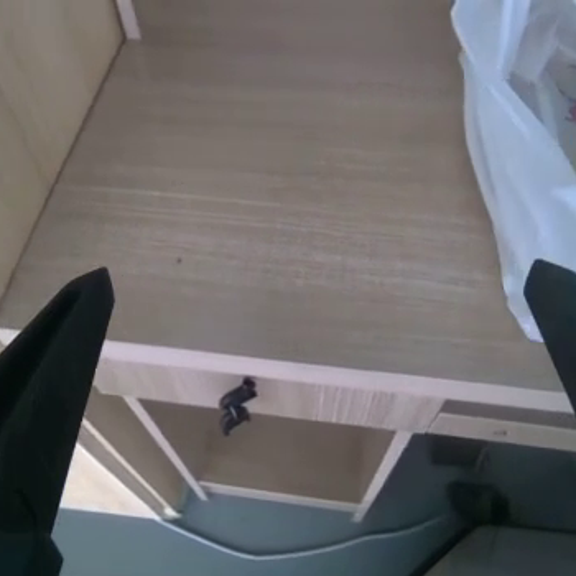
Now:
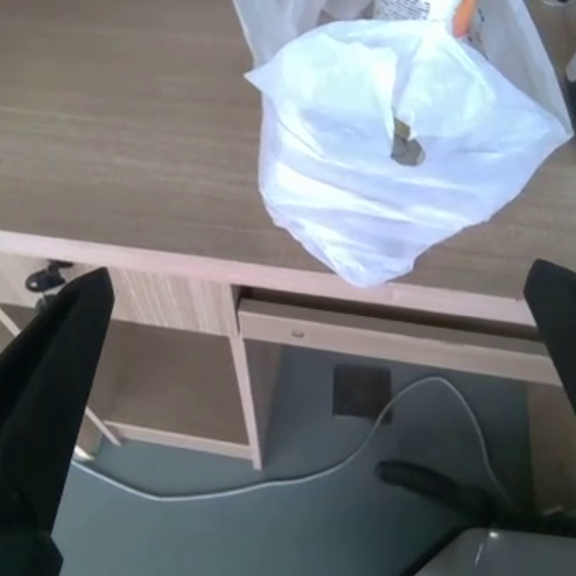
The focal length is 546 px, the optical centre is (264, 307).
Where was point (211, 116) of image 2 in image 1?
[406, 197]
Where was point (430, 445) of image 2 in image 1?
[534, 490]
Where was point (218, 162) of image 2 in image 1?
[431, 256]
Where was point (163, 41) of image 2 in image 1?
[324, 105]
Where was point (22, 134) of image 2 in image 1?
[197, 226]
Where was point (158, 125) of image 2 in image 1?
[350, 211]
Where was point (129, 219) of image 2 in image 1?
[351, 334]
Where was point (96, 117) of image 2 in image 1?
[275, 203]
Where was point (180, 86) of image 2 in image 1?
[359, 160]
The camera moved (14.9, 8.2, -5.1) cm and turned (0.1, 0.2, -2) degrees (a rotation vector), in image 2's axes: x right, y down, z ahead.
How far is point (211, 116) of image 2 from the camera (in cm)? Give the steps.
Same point in image 1: (406, 197)
Lens distortion: small
With the camera's turn undone = (406, 197) rotated by (-0.1, -0.2, 2) degrees = (408, 203)
Disparity in x = 408 - 211 = 197 px
Pixels from centre = 408 - 264 = 144 px
Depth = (focal length * move right - pixels from centre * move ahead) / disparity = (546 * 14.9 - 144 * (-5.1)) / 197 = (8135.4 - (-734.4)) / 197 = 8869.8 / 197 = 45.0 cm
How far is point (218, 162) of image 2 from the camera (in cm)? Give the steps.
Same point in image 1: (431, 256)
Lens distortion: small
With the camera's turn undone = (431, 256) rotated by (-0.1, -0.2, 2) degrees = (431, 263)
Disparity in x = 431 - 218 = 213 px
Pixels from centre = 431 - 264 = 167 px
Depth = (focal length * move right - pixels from centre * move ahead) / disparity = (546 * 14.9 - 167 * (-5.1)) / 213 = (8135.4 - (-851.7)) / 213 = 8987.1 / 213 = 42.2 cm
